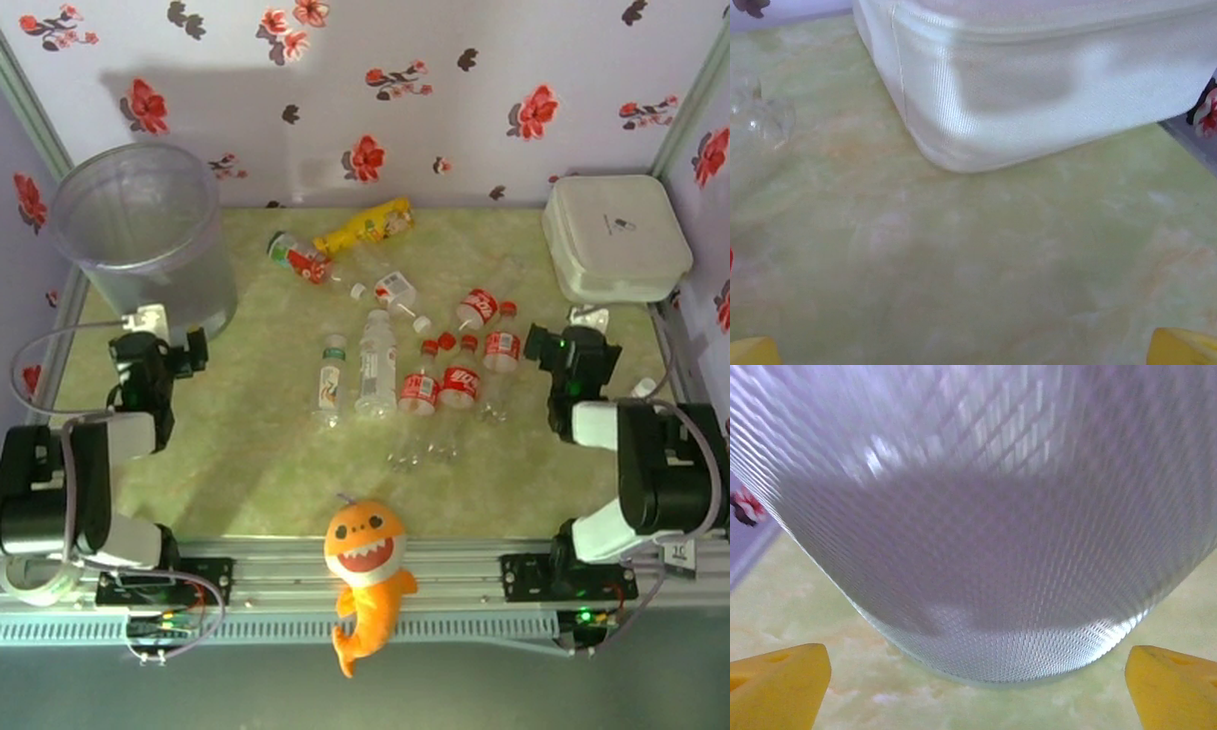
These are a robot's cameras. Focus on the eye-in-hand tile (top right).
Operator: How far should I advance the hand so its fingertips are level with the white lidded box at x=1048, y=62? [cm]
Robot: 12.7
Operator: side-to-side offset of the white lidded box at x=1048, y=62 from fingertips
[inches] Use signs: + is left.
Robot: -1.7
